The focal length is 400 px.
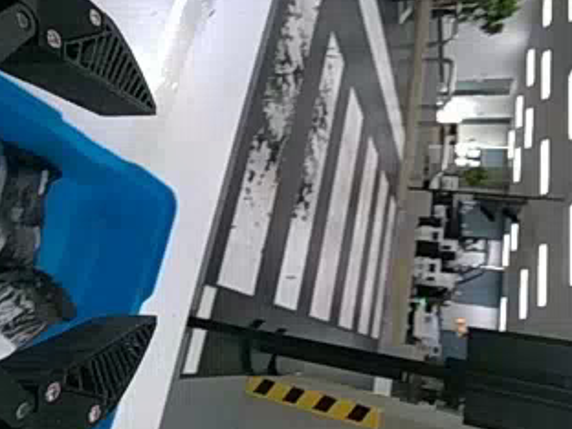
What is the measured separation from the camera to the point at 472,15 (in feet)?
27.21

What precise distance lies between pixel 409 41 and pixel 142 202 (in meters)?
7.53

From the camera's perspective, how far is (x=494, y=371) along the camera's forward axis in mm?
1324

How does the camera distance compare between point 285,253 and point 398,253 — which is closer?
point 285,253

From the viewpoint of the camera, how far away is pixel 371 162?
4.94m

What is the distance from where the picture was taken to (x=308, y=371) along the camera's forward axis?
338.5 cm

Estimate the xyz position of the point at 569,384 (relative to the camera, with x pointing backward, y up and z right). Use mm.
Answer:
(-1244, -545, 908)

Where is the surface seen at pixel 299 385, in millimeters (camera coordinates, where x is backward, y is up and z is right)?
(-2327, -1005, 81)

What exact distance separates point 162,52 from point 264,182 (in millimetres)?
1904

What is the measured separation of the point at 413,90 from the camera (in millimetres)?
7172

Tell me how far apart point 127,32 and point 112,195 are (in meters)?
0.20

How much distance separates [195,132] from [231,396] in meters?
1.99

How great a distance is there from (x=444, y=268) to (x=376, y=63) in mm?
6733

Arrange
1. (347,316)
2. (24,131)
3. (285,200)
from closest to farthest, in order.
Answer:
(24,131), (285,200), (347,316)

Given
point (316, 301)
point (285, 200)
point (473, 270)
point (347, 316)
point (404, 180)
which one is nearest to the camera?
point (285, 200)

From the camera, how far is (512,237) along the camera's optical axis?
33.455 ft

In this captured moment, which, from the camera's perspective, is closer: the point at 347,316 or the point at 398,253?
the point at 347,316

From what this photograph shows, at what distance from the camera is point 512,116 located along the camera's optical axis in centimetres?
950.0

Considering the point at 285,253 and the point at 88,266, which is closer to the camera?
the point at 88,266

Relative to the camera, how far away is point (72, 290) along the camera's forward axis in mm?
421

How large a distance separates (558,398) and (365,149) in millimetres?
3654

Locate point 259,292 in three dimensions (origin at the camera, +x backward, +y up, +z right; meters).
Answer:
(-2.471, -0.482, -0.163)

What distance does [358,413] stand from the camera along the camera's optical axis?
6.879 feet
